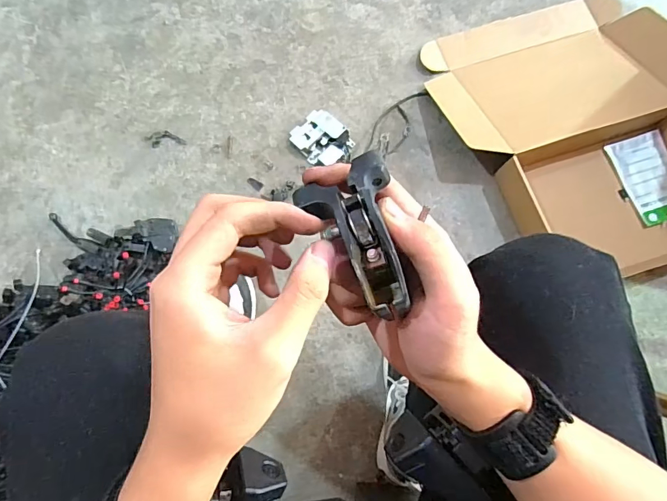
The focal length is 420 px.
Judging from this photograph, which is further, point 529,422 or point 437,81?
point 437,81

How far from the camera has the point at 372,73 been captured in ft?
2.960

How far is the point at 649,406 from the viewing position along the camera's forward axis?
315 mm

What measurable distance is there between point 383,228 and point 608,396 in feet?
0.751

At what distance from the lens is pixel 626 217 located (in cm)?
88.8

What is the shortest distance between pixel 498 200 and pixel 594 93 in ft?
0.969

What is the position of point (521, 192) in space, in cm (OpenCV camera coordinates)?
(34.9, -10.7, 80.2)

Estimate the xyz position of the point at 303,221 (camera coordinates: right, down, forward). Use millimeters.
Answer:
(-15, -14, 196)

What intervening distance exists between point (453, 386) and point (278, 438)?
23.75 inches

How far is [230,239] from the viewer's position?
0.608ft

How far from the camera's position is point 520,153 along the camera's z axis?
0.885 metres

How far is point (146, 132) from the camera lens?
2.786 feet

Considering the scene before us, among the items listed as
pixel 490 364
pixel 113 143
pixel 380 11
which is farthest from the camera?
pixel 380 11

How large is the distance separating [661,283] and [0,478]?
4.212 feet

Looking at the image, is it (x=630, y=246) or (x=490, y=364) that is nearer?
(x=490, y=364)

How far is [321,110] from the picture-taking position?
2.787ft

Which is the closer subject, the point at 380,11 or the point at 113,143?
the point at 113,143

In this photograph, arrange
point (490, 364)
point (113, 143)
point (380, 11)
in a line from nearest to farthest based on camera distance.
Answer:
point (490, 364)
point (113, 143)
point (380, 11)

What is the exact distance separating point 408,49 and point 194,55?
0.465 m

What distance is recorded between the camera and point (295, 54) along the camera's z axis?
0.905 metres

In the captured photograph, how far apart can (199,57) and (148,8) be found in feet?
0.588

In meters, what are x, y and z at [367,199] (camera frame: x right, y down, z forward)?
(0.015, -0.024, 0.197)

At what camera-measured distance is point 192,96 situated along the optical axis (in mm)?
868
